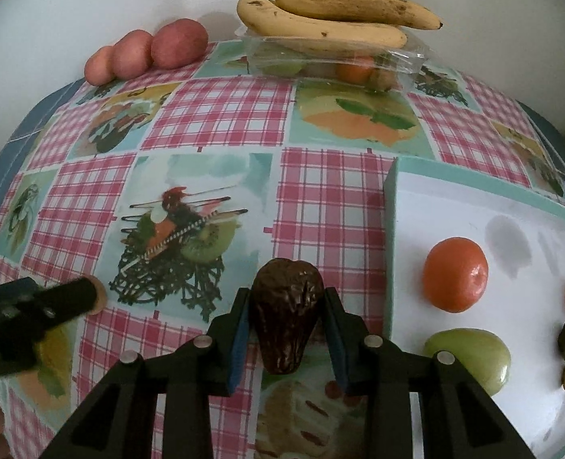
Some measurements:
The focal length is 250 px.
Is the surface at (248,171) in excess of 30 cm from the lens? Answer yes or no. no
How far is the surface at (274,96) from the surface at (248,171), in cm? roughly 9.1 cm
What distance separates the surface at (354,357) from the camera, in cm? roughly 7.2 cm
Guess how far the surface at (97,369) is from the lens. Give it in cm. roughly 10.5 cm
